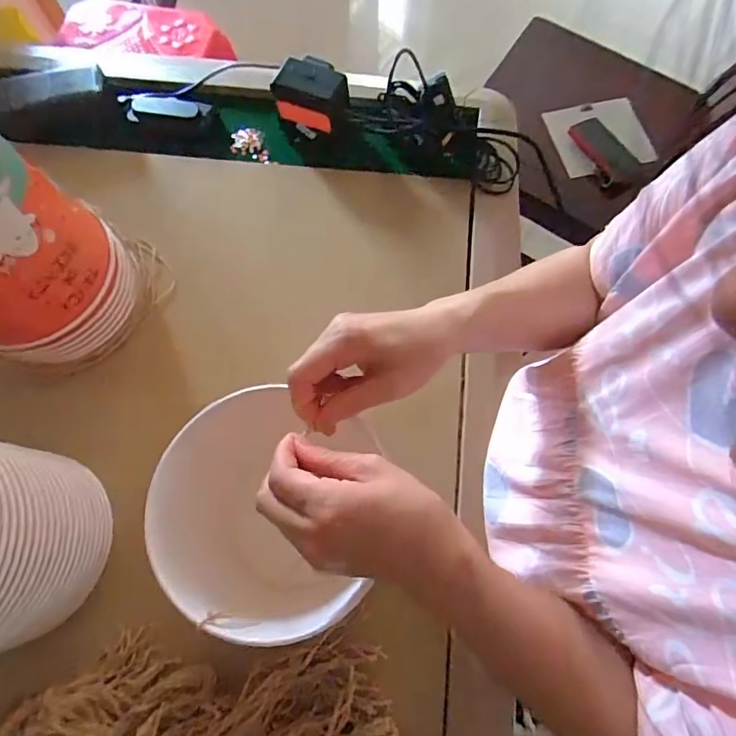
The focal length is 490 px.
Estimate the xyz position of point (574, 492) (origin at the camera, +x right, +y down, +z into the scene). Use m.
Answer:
(0.150, 0.090, 0.354)

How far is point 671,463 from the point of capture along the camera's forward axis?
0.285m

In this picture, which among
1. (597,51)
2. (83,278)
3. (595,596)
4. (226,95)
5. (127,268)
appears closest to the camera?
(595,596)

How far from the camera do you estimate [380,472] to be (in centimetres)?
28.3

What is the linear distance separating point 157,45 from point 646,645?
106.1cm

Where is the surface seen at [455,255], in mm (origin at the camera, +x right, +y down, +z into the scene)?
(102, -131, 567)

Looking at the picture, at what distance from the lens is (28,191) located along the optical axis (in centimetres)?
37.9

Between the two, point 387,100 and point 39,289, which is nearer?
point 39,289

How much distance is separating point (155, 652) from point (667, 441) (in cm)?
41.9

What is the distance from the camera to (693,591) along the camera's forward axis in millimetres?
251

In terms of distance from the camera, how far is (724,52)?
1.173 metres

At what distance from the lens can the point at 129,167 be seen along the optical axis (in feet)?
1.834

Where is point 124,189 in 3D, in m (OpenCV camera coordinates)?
(-0.275, -0.202, 0.549)

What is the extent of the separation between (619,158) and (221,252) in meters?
0.836

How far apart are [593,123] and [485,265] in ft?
2.176

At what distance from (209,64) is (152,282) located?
0.320 m

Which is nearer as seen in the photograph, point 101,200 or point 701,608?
point 701,608

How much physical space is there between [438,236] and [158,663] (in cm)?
49.7

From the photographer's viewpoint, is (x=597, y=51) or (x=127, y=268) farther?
(x=597, y=51)

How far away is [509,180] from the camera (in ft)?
1.818

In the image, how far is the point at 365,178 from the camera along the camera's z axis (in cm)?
57.0

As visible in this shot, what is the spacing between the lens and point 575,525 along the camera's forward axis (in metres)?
0.343

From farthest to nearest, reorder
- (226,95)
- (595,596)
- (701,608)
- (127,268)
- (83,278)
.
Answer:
(226,95)
(127,268)
(83,278)
(595,596)
(701,608)
